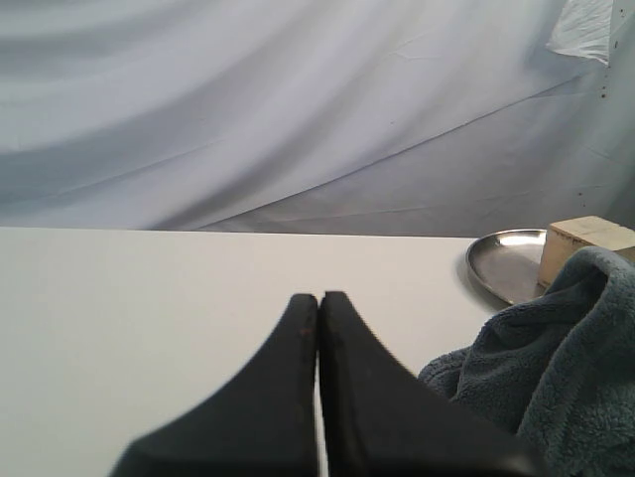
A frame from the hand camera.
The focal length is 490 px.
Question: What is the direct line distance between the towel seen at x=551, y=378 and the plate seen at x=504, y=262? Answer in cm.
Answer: approx. 29.0 centimeters

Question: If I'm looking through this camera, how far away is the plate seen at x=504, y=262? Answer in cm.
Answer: approx. 44.9 centimeters

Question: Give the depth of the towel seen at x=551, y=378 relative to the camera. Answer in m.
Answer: approx. 0.174 meters

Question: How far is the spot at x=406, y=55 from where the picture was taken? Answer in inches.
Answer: approx. 26.7 inches

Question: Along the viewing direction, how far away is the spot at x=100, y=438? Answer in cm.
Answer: approx. 28.7 centimeters

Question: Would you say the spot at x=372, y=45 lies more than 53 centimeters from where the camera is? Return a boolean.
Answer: true

